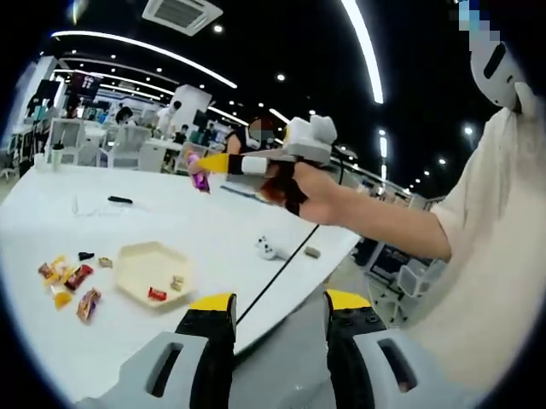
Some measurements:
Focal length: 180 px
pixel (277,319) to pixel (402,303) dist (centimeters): 245.4
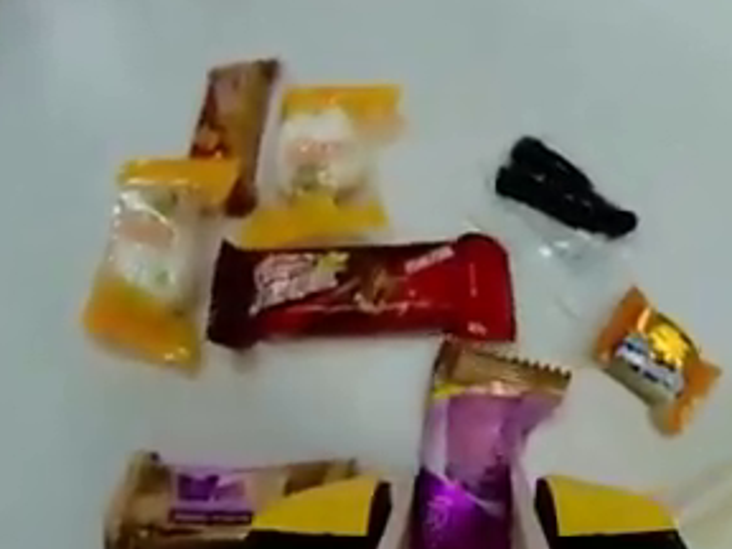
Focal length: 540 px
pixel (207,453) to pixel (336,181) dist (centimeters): 10.0
